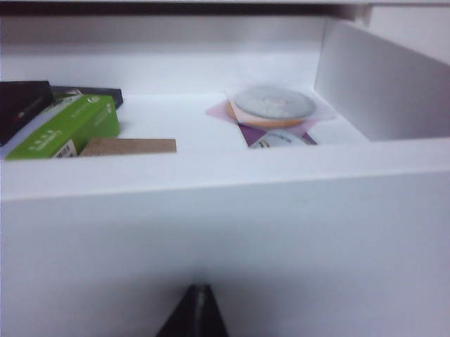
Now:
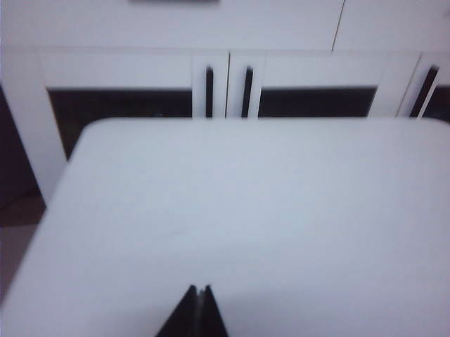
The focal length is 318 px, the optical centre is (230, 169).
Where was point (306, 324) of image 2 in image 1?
out of view
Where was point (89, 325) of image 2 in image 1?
out of view
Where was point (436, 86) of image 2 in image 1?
out of view
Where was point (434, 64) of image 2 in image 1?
out of view
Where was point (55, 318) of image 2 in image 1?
out of view
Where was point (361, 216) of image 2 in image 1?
out of view
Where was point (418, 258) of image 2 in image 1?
out of view
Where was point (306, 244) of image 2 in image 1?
out of view
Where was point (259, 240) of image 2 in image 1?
out of view
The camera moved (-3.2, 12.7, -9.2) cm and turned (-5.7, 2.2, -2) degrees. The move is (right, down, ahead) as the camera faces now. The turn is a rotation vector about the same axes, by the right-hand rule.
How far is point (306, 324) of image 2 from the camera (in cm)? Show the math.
Match in image 1: out of view, so can't triangulate
Estimated depth ≈ 29.6 cm
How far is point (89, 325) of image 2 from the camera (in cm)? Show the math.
Match in image 1: out of view, so can't triangulate
Estimated depth ≈ 28.3 cm
